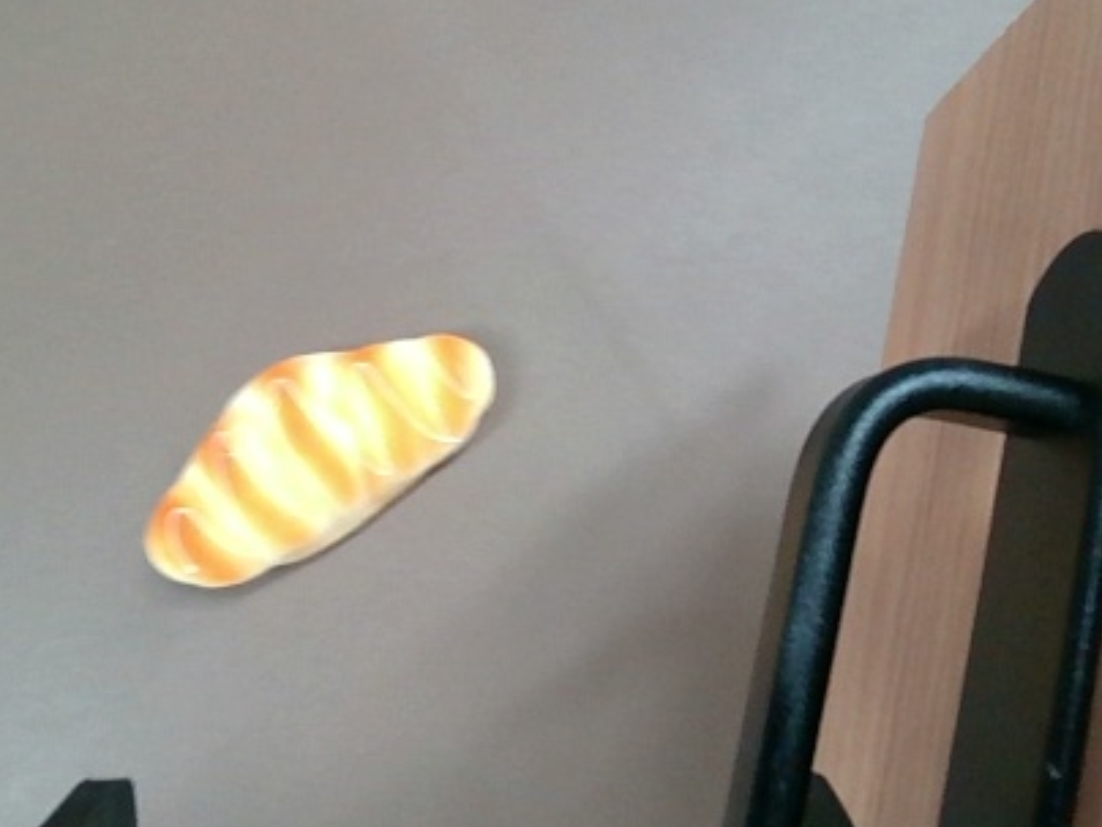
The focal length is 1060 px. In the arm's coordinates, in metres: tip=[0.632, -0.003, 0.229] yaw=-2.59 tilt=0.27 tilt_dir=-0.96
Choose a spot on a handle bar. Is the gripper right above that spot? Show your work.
Handle bar: pixel (811, 604)
Where the gripper would land: (495, 610)
Offset right in the picture: about 0.049 m
Offset up in the picture: about 0.023 m
Picture right, in the arm's axes = (cos(yaw), sin(yaw)) = (cos(-2.59), sin(-2.59)) = (-0.852, -0.524)
Picture up, in the arm's axes = (-sin(yaw), cos(yaw)) = (0.524, -0.852)
Move = offset right * picture right + offset up * picture up = 0.049 * (-0.852, -0.524) + 0.023 * (0.524, -0.852) = (-0.030, -0.045) m
Goal = tip + move = (0.632, -0.003) + (-0.030, -0.045) = (0.602, -0.048) m
Distance to move = sqrt((-0.030)^2 + (-0.045)^2) = 0.054 m
Lined up (within 0.02 m)? 0.054 >= 0.02, so no
